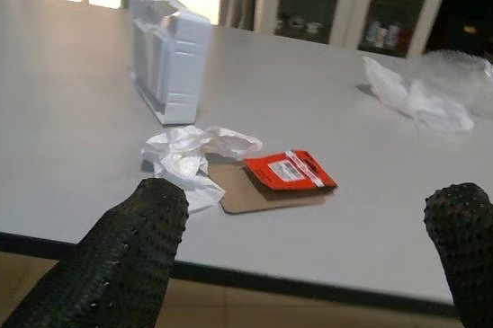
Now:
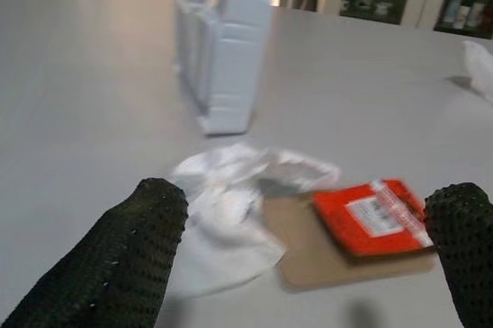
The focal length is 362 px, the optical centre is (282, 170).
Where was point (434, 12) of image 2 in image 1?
[358, 32]
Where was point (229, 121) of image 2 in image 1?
[181, 114]
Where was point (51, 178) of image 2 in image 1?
[46, 153]
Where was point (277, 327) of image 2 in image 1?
[221, 232]
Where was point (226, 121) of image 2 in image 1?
[178, 114]
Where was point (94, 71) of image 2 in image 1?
[60, 77]
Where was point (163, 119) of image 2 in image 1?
[127, 113]
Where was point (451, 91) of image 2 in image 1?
[356, 95]
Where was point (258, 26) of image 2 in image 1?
[202, 43]
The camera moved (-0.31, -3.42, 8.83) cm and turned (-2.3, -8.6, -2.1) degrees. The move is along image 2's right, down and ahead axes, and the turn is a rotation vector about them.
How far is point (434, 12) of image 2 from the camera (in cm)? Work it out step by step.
Match in image 1: (358, 32)
Lens distortion: small
With the camera's turn undone = (358, 32) rotated by (2.3, 8.6, 2.1) degrees = (425, 12)
Shift in x = 425 - 434 = -9 px, too small to triangulate
Estimated depth ≈ 119.6 cm
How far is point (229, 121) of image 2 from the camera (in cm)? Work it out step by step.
Match in image 1: (181, 114)
Lens distortion: small
With the camera's turn undone = (181, 114) rotated by (2.3, 8.6, 2.1) degrees = (239, 98)
Shift in y = 98 - 121 = -23 px
Pixels from centre = 98 - 170 = -72 px
Depth = (focal length * move down - pixels from centre * move ahead) / shift = (362 * (-3.42) - (-72) * 8.83) / (-23) = (-1238.04 - (-635.76)) / (-23) = -602.28 / (-23) = 26.2 cm
